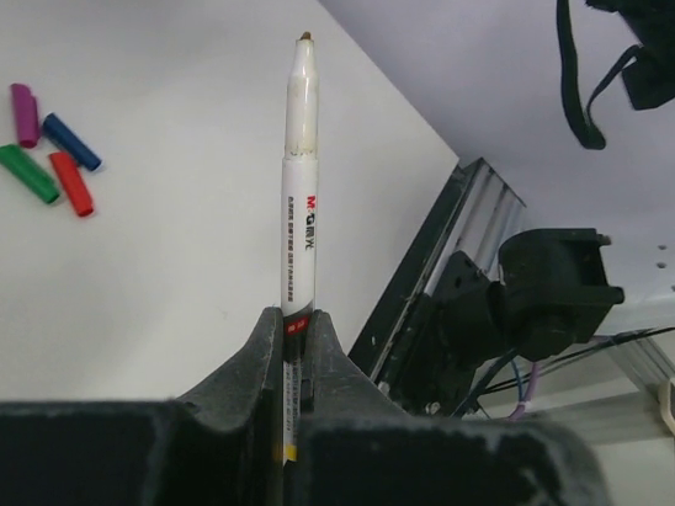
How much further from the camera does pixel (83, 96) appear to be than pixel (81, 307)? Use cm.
5.8

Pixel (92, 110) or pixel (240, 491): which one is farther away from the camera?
pixel (92, 110)

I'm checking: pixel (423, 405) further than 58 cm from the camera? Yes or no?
no

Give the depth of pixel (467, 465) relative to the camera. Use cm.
3.2

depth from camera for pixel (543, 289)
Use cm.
34.3

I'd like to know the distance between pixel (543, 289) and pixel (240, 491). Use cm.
33.0

